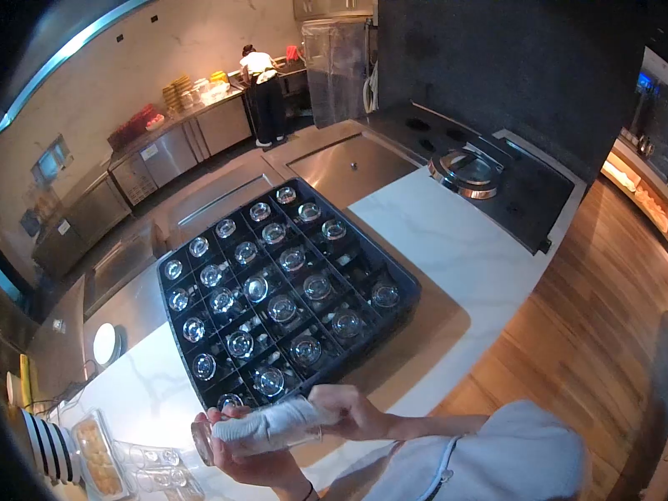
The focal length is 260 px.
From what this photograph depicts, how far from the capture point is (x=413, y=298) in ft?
1.75

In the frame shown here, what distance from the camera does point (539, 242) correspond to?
0.69 metres

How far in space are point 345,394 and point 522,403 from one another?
0.942 ft

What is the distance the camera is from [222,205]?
1094mm

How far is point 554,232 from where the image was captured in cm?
70.4

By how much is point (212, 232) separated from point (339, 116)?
7.839ft

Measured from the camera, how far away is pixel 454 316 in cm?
55.3

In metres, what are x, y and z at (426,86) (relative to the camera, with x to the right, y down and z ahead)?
(0.633, -1.193, 1.489)

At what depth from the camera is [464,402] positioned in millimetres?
1090

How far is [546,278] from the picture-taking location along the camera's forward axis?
1.55 metres

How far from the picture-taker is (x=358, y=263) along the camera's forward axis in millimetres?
660

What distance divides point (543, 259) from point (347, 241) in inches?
25.80

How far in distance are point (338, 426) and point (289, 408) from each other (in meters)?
0.07

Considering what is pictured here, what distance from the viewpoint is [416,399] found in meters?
0.45

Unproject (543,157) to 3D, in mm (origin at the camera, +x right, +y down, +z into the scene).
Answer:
(1118, -518, 980)

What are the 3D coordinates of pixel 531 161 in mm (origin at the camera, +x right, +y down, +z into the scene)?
(982, -460, 960)
